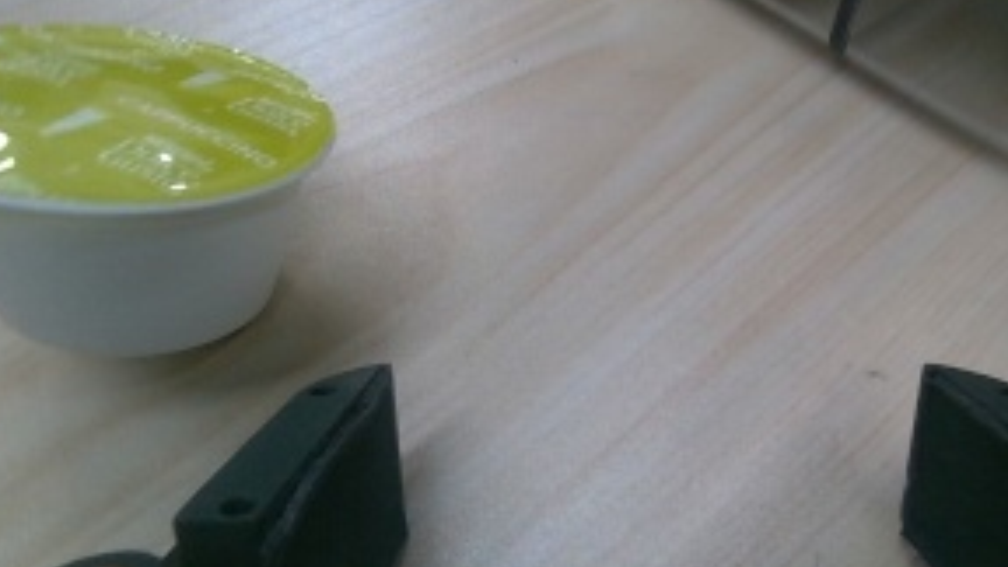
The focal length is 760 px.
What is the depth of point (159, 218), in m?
0.091
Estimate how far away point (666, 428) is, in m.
0.117
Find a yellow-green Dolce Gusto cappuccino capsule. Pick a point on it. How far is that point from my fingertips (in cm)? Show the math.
Where the fingertips would meet: at (646, 418), depth ≈ 11.4 cm
Yellow-green Dolce Gusto cappuccino capsule: at (103, 148), depth ≈ 9.2 cm
Ahead = object depth − fingertip depth = 9.2 − 11.4 = -2.2 cm
Right of the fingertips ≈ -6.8 cm
Down from the fingertips ≈ -3.4 cm
Straight-line distance = √(ahead² + right² + down²) = √((-2.2)² + (-6.8)² + (-3.4)²) = 7.9 cm
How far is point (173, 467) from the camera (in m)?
0.113
